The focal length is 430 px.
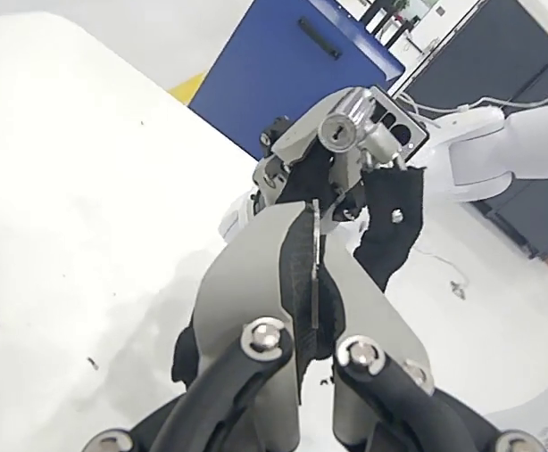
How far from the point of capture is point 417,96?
3.836 metres

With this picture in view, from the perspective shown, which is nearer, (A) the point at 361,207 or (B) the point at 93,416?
(A) the point at 361,207

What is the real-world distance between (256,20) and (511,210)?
13.724ft

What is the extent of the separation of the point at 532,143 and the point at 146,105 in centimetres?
56.9

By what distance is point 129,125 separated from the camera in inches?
25.36

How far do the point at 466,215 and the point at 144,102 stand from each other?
419.4 centimetres

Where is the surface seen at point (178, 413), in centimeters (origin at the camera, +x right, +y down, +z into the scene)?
(-1.7, 3.4, 7.7)

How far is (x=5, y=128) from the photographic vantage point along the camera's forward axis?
497 mm

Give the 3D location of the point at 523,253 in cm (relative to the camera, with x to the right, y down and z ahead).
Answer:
(284.5, 31.1, 457.6)

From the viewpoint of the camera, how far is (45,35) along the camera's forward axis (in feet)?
2.201

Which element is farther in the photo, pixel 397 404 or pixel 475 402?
pixel 475 402

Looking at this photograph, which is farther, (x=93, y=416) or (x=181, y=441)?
(x=93, y=416)

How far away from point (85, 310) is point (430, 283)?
2.457 metres

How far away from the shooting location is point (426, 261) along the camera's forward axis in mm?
2742

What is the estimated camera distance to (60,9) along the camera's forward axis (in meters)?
2.023

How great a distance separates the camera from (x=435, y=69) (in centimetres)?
368.6

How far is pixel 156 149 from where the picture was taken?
64.0 centimetres
